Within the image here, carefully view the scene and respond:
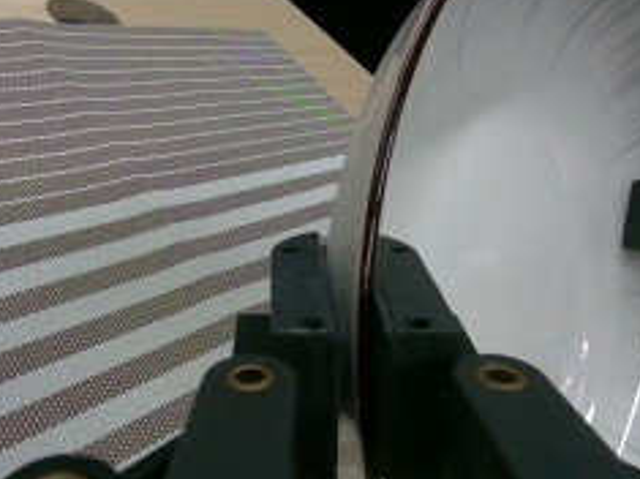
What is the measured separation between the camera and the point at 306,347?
0.077 metres

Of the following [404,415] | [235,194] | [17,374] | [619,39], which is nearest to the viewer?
[404,415]

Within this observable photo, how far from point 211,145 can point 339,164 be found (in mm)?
98

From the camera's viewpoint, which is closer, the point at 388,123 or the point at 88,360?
the point at 388,123

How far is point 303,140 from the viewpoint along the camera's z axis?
41.4 cm

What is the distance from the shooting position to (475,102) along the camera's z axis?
0.537 feet

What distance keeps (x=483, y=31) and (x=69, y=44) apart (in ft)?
0.968

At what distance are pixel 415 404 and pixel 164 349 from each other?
184mm

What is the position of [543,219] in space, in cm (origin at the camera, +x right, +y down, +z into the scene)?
(7.1, -0.6, 19.2)

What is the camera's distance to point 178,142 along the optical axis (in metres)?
0.343

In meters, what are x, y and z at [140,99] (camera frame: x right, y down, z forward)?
(-0.109, -0.085, 0.355)

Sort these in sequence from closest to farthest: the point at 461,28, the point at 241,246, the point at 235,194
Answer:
the point at 461,28
the point at 241,246
the point at 235,194

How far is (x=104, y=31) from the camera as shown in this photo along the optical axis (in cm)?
38.9

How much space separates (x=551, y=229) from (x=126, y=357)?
0.538ft

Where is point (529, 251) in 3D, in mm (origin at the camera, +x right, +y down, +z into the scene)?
(66, 4, 190)

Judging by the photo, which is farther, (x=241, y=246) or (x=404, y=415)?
(x=241, y=246)

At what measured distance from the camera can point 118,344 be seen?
23.4cm

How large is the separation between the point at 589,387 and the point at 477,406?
16.2 cm

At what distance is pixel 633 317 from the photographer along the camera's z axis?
210 mm

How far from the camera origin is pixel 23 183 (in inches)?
10.51

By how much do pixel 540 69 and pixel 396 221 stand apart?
67 millimetres

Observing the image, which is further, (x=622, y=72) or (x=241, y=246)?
(x=241, y=246)

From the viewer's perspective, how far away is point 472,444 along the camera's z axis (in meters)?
0.064
